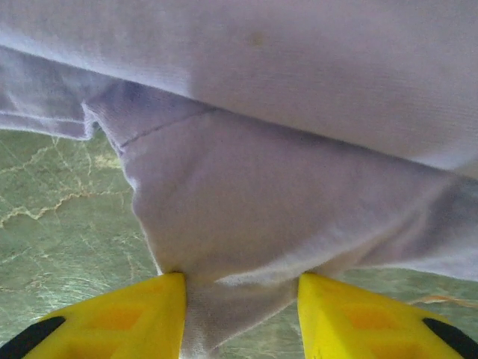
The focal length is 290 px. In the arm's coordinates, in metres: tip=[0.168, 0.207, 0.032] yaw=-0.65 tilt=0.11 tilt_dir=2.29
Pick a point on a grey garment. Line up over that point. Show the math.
Grey garment: at (248, 203)
Where the gripper would land: (244, 280)
Gap right in the picture ~ 0.001 m
Gap up in the picture ~ 0.026 m
Picture right, in the arm's axes = (cos(yaw), sin(yaw)) = (cos(-0.65), sin(-0.65)) = (0.796, -0.605)
Picture up, in the arm's axes = (-sin(yaw), cos(yaw)) = (0.605, 0.796)
Move = gap right * picture right + gap up * picture up = 0.001 * (0.796, -0.605) + 0.026 * (0.605, 0.796) = (0.017, 0.020) m
Target = tip + move = (0.168, 0.207) + (0.017, 0.020) = (0.185, 0.227) m
Length of the move = sqrt(0.017**2 + 0.020**2) = 0.026 m
Already lined up (within 0.02 m)? 0.026 >= 0.02, so no
